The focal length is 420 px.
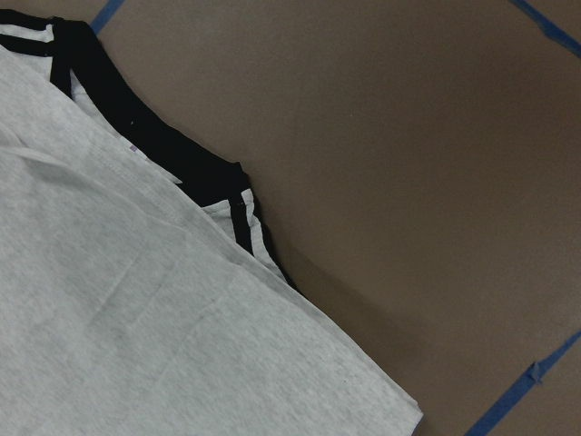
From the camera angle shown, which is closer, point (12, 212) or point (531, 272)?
point (531, 272)

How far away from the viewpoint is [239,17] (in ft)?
1.000

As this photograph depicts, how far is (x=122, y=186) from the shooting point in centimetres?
30.7

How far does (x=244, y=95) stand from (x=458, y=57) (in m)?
0.150

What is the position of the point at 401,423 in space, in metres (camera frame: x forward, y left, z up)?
(0.267, -0.070, -0.132)

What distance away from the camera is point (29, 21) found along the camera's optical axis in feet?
1.050

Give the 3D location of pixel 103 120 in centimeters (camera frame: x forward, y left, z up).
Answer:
(31.2, 13.9, 7.2)

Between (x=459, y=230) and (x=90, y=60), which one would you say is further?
(x=90, y=60)

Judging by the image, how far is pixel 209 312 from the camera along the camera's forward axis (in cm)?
29.3

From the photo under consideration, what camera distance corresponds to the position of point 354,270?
289 millimetres

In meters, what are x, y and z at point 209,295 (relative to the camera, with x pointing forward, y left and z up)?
(0.294, 0.058, -0.055)

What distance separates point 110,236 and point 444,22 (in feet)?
0.917

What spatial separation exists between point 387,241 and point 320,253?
0.046 m

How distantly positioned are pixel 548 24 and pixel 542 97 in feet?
0.163

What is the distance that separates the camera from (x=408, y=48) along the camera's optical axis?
291 millimetres

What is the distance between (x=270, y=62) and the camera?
30.1 centimetres

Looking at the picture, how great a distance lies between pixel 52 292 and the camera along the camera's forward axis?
302mm

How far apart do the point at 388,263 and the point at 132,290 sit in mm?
181

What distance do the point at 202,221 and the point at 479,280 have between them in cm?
19.5

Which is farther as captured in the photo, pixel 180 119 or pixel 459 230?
pixel 180 119

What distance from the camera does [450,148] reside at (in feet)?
0.939
